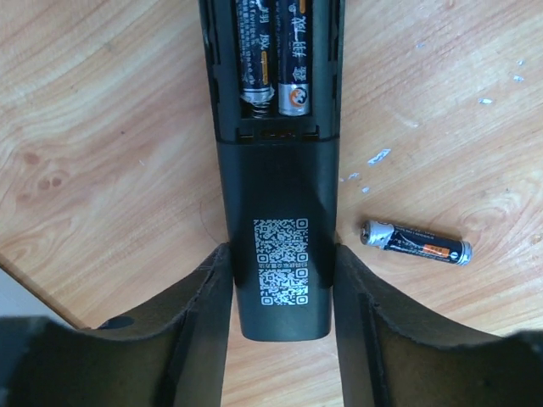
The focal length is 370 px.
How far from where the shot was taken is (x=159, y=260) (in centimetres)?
15.7

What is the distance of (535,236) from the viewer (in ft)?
0.461

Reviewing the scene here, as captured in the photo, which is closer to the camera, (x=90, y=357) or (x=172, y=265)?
(x=90, y=357)

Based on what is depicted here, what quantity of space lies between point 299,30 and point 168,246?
0.098 m

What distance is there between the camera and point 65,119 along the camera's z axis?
12.8 cm

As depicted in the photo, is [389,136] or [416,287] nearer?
[389,136]

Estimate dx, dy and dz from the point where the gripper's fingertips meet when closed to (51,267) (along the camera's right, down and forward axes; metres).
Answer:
(-0.101, 0.009, 0.014)

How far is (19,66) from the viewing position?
12.0 cm

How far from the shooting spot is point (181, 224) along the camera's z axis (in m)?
0.147

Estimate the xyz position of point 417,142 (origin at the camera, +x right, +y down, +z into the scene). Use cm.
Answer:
(5.1, -2.1, 12.4)

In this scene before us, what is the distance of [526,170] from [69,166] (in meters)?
0.166

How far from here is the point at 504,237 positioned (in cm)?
14.2

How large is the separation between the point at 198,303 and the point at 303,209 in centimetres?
4.9

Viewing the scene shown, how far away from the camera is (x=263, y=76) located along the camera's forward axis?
102 mm

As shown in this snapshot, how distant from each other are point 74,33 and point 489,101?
132 millimetres

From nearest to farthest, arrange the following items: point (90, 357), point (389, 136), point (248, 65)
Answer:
point (90, 357)
point (248, 65)
point (389, 136)

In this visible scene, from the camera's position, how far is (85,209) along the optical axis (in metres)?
0.147

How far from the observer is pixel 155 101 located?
123 millimetres

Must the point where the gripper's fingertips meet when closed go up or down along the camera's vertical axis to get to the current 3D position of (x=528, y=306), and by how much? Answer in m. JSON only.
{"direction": "down", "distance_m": 0.028}

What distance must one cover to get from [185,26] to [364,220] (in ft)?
0.300

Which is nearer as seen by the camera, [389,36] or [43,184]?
[389,36]

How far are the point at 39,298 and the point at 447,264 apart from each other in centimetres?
18.4

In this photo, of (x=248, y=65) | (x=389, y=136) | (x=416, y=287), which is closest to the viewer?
(x=248, y=65)

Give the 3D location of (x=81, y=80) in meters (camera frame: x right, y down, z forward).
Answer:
(-0.061, -0.040, 0.121)

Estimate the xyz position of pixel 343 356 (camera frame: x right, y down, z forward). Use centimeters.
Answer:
(2.4, 5.1, 11.9)

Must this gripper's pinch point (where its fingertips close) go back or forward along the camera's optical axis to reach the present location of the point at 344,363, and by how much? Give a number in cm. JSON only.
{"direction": "back", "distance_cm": 3.0}

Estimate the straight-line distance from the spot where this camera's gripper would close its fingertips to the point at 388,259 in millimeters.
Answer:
44
